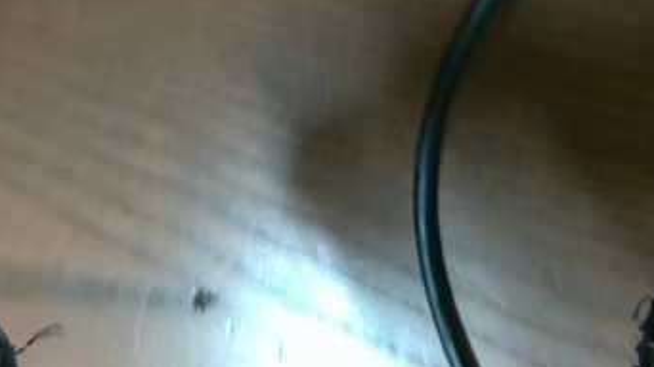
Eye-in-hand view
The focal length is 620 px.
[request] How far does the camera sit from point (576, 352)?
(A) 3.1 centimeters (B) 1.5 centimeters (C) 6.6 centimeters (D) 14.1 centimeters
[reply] (D)
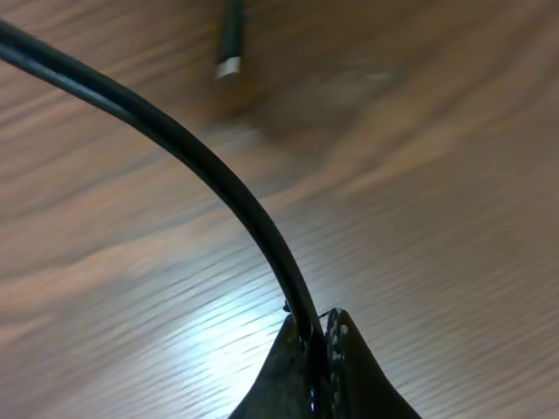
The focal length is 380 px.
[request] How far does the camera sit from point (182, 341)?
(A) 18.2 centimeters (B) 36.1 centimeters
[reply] (A)
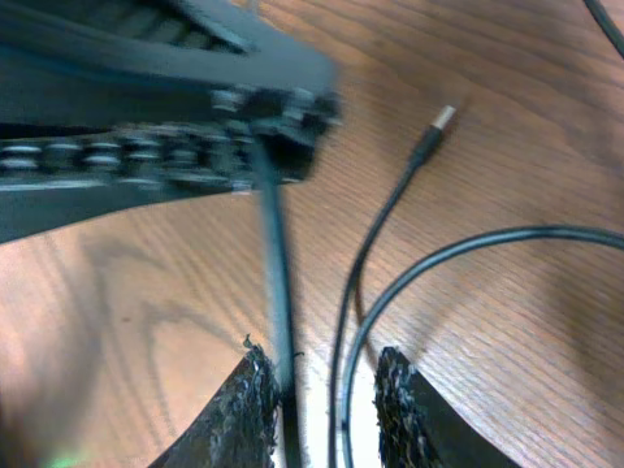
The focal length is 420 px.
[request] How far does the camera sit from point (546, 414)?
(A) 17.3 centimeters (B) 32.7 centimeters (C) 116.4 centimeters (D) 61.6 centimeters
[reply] (A)
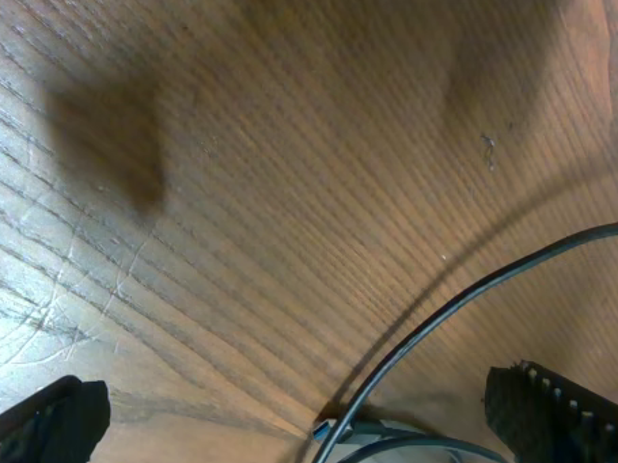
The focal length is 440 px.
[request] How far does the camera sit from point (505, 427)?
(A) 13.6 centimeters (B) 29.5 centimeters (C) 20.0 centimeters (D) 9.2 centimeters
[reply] (D)
